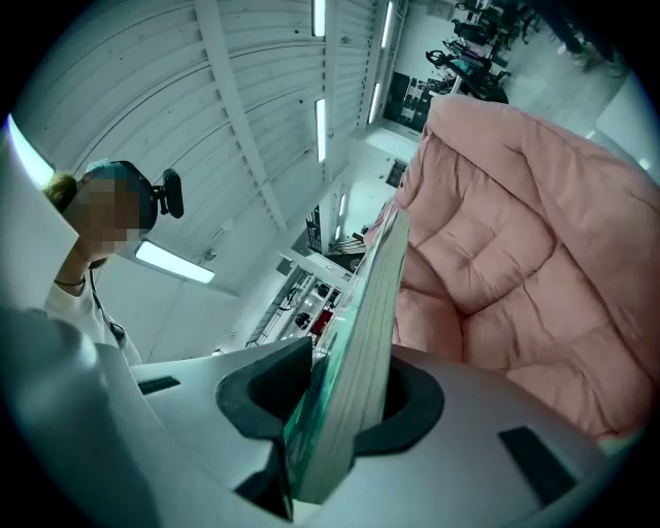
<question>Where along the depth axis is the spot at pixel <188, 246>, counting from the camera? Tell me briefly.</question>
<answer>That's 1.49 meters.</answer>
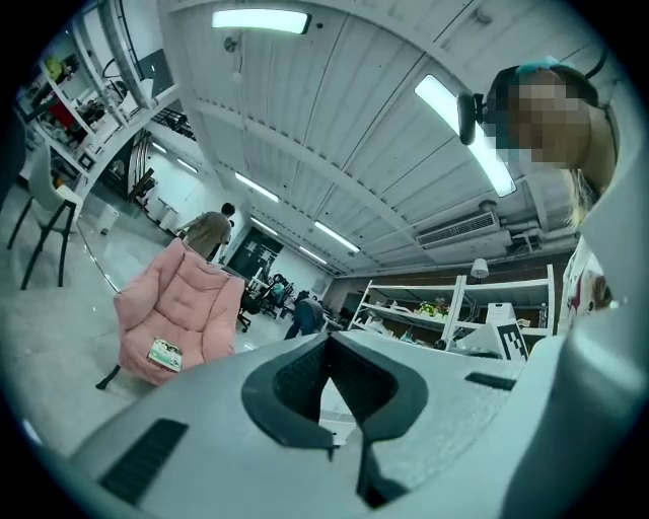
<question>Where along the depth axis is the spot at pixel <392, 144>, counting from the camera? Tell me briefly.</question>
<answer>That's 1.48 meters.</answer>
